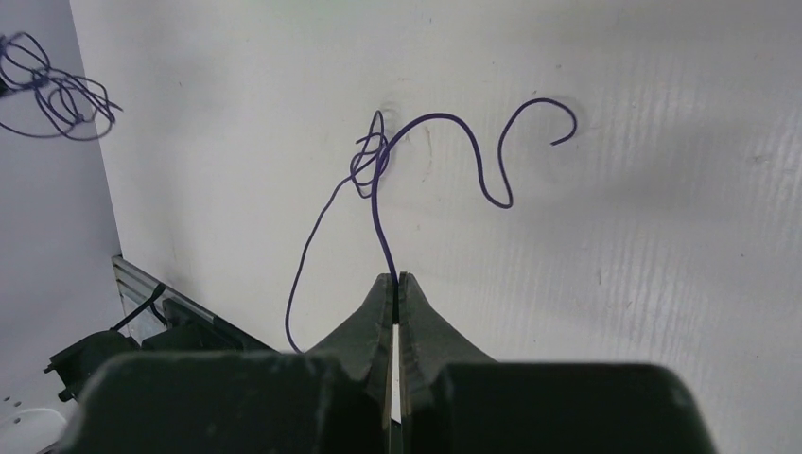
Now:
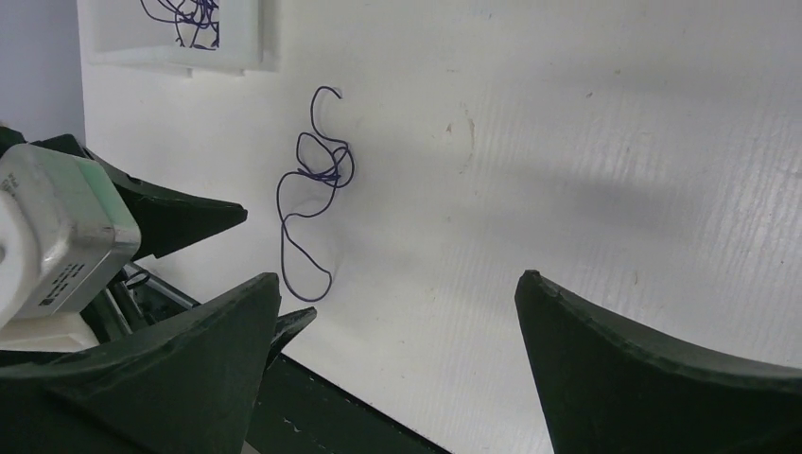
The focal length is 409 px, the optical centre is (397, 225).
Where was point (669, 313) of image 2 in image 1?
[635, 312]
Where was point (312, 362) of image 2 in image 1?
hidden
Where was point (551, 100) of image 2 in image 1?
[498, 101]
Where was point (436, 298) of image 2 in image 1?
hidden
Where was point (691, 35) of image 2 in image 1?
[627, 21]
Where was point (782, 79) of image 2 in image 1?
[723, 62]
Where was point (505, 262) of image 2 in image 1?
[474, 267]
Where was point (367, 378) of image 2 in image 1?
hidden
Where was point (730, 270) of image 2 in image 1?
[691, 267]
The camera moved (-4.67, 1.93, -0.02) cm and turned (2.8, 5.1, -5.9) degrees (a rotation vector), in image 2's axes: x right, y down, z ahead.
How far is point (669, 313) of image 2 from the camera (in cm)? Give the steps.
In image 1: (635, 312)
Lens distortion: small
Corrected for the turn = (635, 312) rotated by (-2.8, -5.1, 5.9) degrees = (581, 350)
Disparity in x = 581 - 669 = -88 px
Pixels from centre = 581 - 397 = 184 px
Depth = (focal length * move right - pixels from centre * move ahead) / disparity = (409 * (-4.67) - 184 * (-0.02)) / (-88) = (-1910.03 - (-3.68)) / (-88) = -1906.35 / (-88) = 21.7 cm
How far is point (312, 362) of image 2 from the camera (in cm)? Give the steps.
In image 1: hidden, so can't triangulate
Estimated depth ~ 37.8 cm
